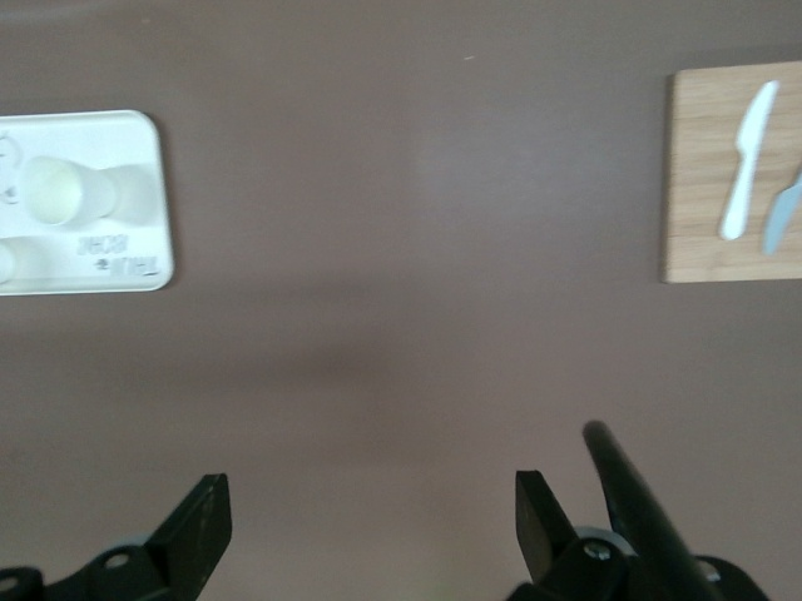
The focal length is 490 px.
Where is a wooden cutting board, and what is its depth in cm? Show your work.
Location: (711, 99)
Endpoints: (732, 68), (732, 279)
Apparent span = 279 - 68 = 211 px
Real span: about 23.4 cm
Distance = focal length * real span / apparent span = 490 * 23.4 / 211 = 54.3 cm
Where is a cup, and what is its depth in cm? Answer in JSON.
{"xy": [63, 193], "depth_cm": 56.3}
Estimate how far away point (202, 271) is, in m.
0.617
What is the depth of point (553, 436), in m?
0.624
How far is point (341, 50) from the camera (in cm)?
56.0
